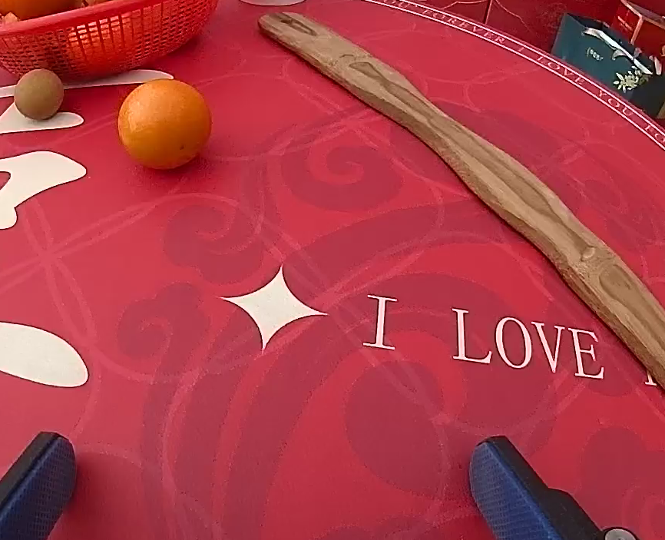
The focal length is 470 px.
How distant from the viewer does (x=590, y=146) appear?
0.23 m

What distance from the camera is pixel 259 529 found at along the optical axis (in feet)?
0.33

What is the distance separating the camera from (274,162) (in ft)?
0.59

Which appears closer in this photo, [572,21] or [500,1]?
[572,21]

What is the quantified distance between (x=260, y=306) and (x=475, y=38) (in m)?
0.26

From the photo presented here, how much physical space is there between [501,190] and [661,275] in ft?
0.28

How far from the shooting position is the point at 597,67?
3.057ft

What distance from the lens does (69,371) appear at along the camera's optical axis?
117 mm

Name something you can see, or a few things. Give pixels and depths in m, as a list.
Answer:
- counter [266,391]: 0.122 m

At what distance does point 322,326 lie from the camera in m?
0.14

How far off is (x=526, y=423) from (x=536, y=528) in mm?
51

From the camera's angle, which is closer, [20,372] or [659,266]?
[20,372]

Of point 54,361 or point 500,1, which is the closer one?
point 54,361

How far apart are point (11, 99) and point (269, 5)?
18.2 cm

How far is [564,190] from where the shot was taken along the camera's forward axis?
0.642ft

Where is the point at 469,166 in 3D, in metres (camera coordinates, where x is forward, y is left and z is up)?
(0.181, -0.055, 0.041)

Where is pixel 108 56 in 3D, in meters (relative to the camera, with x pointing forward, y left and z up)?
(0.197, 0.105, 0.107)

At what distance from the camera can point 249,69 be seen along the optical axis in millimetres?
229
